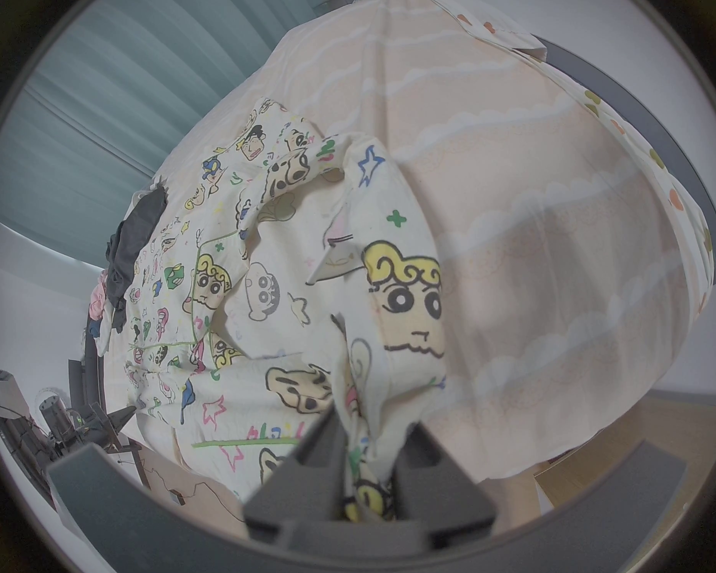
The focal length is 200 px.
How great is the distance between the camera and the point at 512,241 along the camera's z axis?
91mm

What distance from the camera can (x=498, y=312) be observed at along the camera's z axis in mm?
90

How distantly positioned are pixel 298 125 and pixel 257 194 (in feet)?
0.341

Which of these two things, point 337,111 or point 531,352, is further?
point 337,111

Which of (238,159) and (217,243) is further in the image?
(238,159)

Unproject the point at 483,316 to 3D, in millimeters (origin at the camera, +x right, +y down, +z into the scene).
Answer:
(66, 15, 92)

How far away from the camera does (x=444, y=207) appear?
0.352ft

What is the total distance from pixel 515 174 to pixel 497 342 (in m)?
0.103

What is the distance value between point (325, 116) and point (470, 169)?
14.9 centimetres

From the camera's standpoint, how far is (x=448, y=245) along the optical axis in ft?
0.340

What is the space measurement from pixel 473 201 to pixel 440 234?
30 millimetres

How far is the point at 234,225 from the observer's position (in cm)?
16.2

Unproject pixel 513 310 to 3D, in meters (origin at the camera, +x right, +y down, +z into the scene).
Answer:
(0.081, 0.013, 0.087)

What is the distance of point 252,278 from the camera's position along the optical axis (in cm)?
15.7

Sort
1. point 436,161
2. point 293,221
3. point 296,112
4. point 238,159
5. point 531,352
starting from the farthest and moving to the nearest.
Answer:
point 238,159
point 296,112
point 293,221
point 436,161
point 531,352

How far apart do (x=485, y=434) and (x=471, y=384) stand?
32 millimetres

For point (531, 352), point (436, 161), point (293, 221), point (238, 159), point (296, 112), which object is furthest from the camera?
point (238, 159)

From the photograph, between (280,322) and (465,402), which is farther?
(280,322)

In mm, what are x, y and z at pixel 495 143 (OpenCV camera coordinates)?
(92, -97, 99)

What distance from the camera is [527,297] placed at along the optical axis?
0.279ft

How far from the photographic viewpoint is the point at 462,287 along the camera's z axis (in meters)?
0.098

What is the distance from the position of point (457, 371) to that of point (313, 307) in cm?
9.0

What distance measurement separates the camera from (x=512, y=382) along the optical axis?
0.081 m
